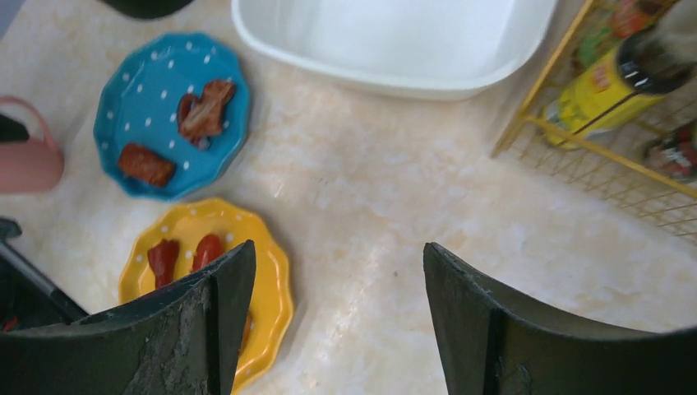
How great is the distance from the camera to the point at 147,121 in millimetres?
414

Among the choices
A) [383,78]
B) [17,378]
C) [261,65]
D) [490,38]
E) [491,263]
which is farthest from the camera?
[261,65]

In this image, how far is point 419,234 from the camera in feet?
1.106

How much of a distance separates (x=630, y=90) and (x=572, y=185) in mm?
146

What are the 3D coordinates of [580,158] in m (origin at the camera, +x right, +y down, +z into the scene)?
(0.208, -0.037, 0.315)

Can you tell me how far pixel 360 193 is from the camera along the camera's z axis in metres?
0.356

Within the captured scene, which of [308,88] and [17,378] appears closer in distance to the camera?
[17,378]

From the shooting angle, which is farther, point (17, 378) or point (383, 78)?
point (383, 78)

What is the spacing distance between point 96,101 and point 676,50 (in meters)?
0.554

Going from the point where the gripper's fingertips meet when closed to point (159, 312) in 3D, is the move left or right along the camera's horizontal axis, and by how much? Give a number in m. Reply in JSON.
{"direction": "left", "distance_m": 0.037}

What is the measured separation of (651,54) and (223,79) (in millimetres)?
364

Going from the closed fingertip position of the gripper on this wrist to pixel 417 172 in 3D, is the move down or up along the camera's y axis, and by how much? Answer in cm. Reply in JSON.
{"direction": "up", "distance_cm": 4.7}

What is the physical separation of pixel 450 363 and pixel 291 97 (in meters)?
0.335

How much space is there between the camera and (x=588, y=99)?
0.212m

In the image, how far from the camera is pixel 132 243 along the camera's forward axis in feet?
1.327

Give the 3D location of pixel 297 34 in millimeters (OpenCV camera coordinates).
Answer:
(-57, -184, 393)

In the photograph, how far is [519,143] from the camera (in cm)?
32.9

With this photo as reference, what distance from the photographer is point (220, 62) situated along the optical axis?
403 mm

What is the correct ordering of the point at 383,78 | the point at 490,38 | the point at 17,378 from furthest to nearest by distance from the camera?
the point at 490,38 → the point at 383,78 → the point at 17,378

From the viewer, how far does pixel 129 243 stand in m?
0.406

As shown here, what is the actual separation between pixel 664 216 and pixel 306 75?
359mm

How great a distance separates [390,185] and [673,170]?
22.0 cm

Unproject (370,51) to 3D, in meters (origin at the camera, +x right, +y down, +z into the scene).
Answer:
(0.023, -0.156, 0.374)

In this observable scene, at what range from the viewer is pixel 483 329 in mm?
85

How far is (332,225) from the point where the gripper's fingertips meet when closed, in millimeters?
208

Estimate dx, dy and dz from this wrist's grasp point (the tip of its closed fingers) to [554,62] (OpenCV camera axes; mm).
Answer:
(123, -100, 54)
